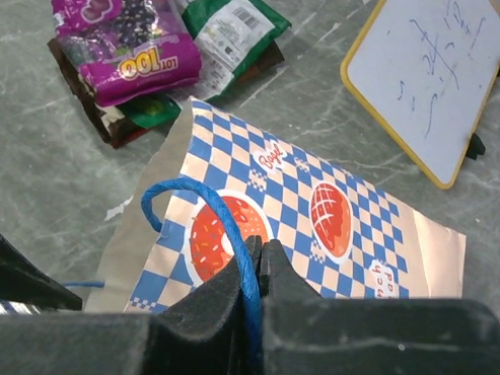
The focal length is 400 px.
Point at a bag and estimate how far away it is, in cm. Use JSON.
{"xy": [122, 32], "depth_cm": 46.6}
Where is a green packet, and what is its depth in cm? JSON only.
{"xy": [232, 26], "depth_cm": 51.1}
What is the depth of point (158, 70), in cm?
46.3
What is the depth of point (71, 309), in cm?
28.7
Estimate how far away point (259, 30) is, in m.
0.515
